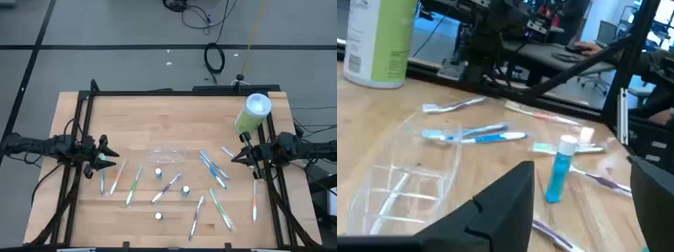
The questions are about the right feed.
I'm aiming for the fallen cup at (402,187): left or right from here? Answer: Left.
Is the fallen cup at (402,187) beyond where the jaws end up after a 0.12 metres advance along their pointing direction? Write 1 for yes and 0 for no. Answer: 1
